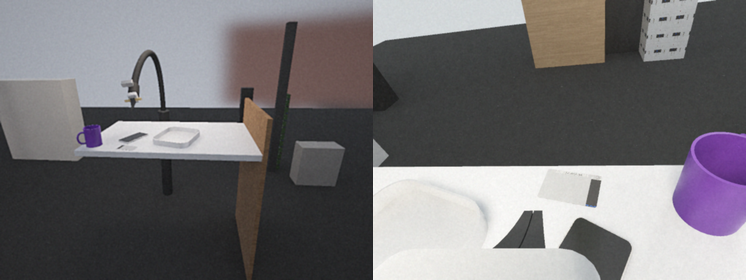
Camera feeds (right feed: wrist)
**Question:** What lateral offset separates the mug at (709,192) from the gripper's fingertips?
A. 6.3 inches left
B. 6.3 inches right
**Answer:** B

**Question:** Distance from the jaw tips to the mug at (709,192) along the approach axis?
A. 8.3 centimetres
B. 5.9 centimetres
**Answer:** A

